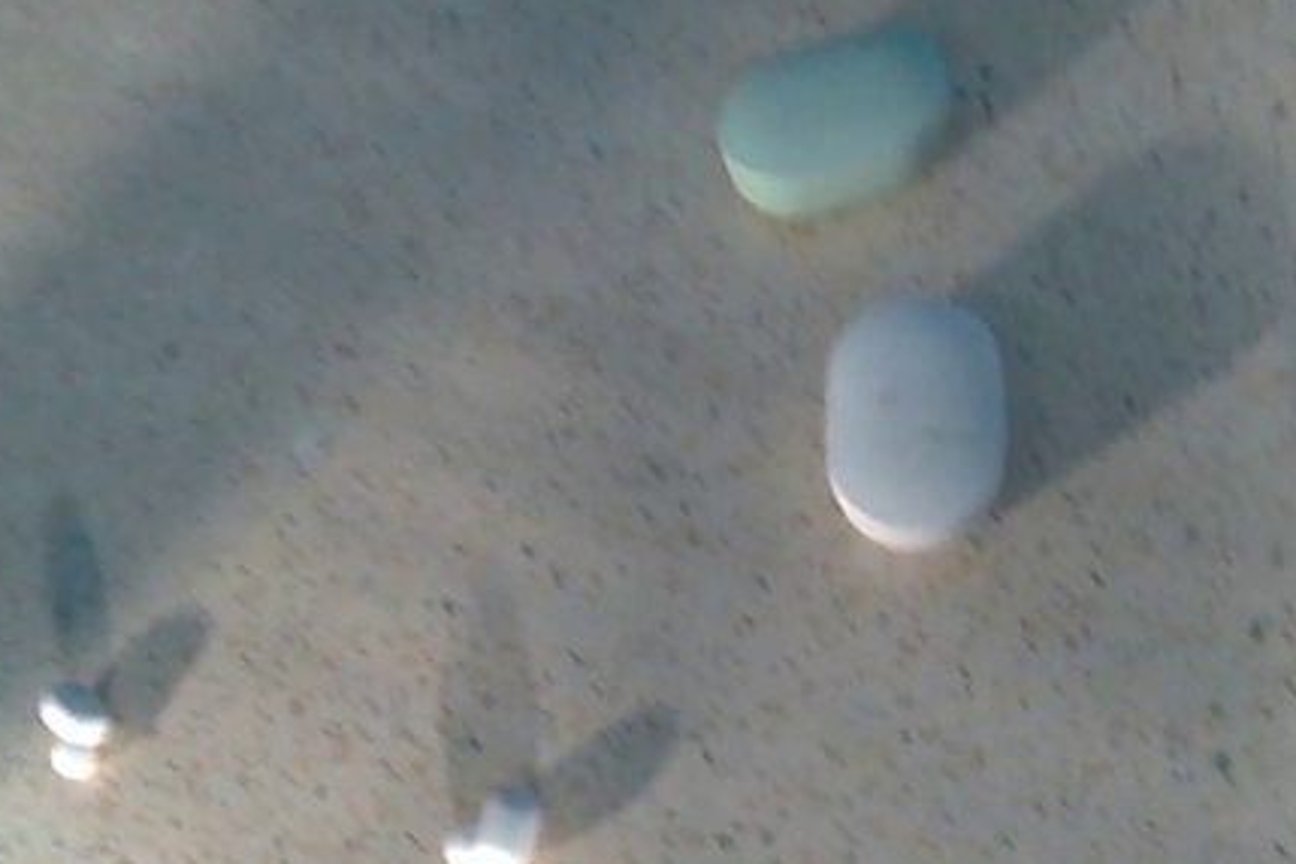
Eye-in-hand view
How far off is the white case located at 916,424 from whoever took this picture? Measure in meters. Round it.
Around 0.27 m.
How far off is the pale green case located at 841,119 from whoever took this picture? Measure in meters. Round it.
Around 0.30 m.
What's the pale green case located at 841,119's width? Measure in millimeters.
59 mm
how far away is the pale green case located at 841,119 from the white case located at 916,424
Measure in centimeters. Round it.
Around 9 cm, point to point.
